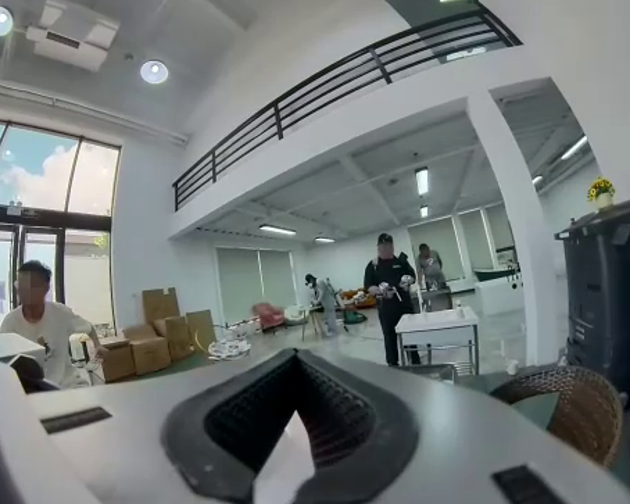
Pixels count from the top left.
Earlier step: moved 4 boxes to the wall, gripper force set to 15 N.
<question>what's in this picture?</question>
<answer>A wide-angle wrist view of a bright, high-ceilinged room with a black gripper in front, several people working, and a railed mezzanine above.</answer>
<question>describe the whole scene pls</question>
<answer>A black gripper sits over a grey surface in the foreground of a large white room with a mezzanine and black railing. A person in a white top is at the left near some cardboard boxes, and others stand further back around tables. There's a wicker chair on the right, with yellow flowers on top of a dark unit behind it.</answer>
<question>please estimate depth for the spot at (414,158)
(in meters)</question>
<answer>around 2.85 m</answer>
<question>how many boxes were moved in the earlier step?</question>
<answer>4 boxes</answer>
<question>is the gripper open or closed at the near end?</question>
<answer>Open, jaws spread apart</answer>
